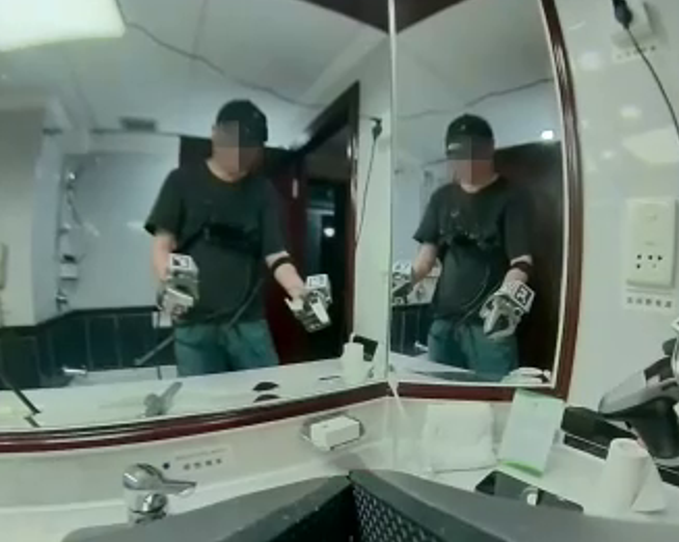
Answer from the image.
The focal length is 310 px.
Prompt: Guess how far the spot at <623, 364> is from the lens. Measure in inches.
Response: approx. 17.2in

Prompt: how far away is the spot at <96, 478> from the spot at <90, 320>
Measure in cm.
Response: approx. 214.5cm

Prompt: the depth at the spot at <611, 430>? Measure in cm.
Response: approx. 42.9cm

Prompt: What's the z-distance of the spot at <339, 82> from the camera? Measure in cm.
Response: approx. 142.2cm

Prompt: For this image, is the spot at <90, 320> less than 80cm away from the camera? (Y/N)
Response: N

